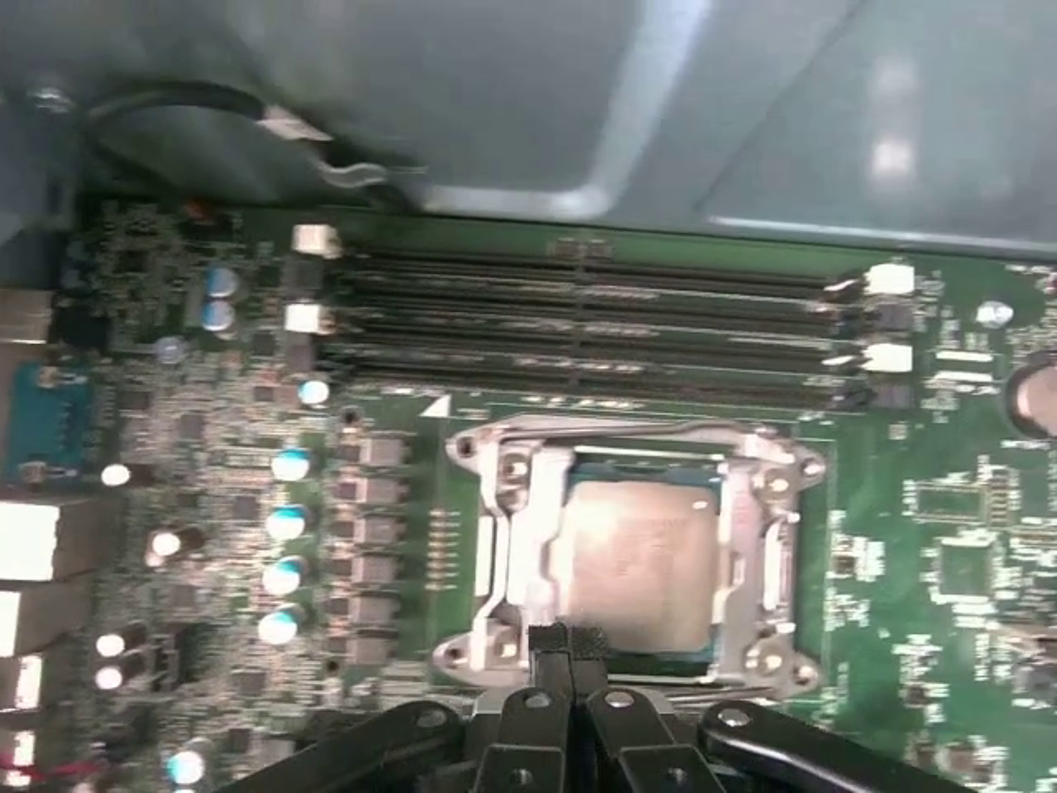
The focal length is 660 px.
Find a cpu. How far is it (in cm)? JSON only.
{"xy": [636, 564], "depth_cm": 17.2}
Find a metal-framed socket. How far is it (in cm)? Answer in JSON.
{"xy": [496, 547], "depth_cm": 17.5}
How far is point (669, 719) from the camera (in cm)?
11.0
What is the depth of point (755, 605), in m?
0.17
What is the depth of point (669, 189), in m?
0.16
